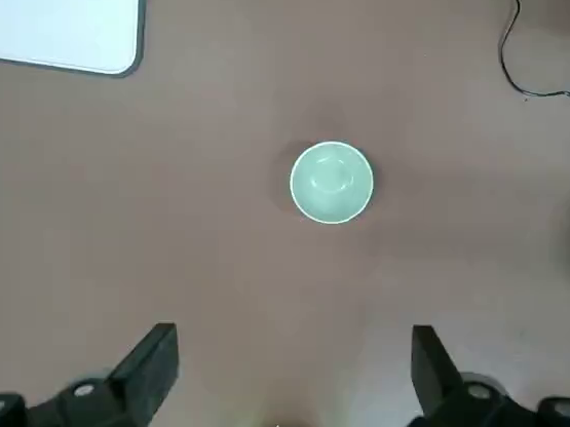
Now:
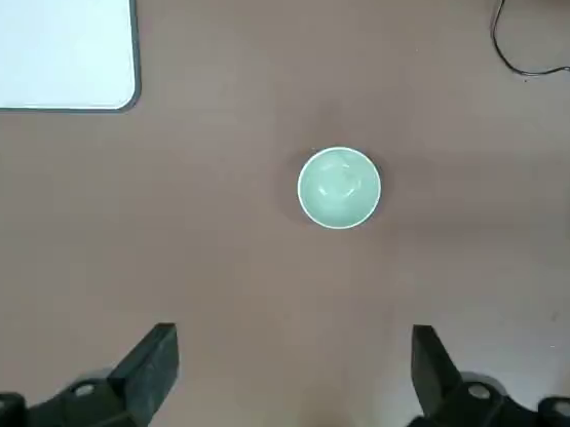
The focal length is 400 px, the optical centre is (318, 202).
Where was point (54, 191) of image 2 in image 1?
[39, 150]
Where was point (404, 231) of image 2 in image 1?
[389, 233]
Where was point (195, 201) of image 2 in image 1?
[185, 179]
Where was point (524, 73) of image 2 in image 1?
[525, 92]
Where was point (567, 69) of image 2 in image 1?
[566, 94]
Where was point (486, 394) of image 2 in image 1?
on the gripper
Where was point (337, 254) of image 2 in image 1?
[321, 248]
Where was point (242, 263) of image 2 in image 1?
[225, 246]
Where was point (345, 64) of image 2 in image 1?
[353, 59]
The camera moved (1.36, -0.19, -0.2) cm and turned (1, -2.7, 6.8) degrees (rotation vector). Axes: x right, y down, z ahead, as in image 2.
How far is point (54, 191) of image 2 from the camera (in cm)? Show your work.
In image 1: (39, 150)
Lens distortion: small
With the camera's turn undone = (39, 150) rotated by (-1, 2.7, -6.8) degrees = (63, 190)
Shift in x = 63 − 54 = 9 px, too small to triangulate
Depth ≈ 63.3 cm
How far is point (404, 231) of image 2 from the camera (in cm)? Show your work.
In image 1: (389, 233)
Lens distortion: small
With the camera's turn undone = (389, 233) rotated by (-1, 2.7, -6.8) degrees = (412, 231)
Shift in x = 412 − 404 = 8 px, too small to triangulate
Depth ≈ 64.5 cm
